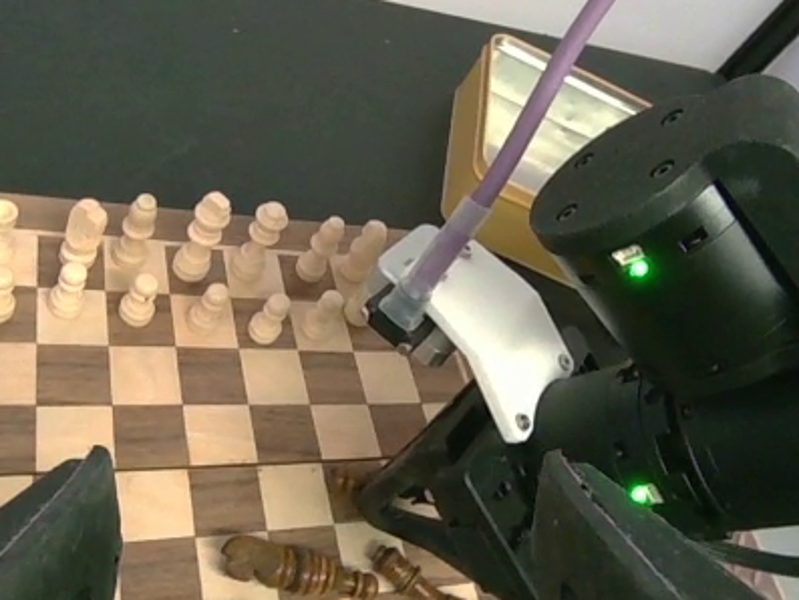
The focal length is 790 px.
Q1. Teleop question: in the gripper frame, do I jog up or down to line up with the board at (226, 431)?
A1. down

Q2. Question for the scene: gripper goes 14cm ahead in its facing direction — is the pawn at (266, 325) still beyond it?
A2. yep

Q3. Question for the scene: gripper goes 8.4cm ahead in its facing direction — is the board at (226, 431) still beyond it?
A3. yep

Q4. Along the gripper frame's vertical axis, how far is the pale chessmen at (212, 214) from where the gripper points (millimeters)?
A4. 77mm down

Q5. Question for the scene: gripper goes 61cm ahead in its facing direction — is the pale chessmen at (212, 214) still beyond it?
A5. nope

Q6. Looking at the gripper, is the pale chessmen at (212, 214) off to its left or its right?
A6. left

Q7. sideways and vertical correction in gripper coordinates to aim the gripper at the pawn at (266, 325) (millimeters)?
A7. 32mm to the left, 133mm down

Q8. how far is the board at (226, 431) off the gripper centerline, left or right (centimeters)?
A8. 4.7cm to the left

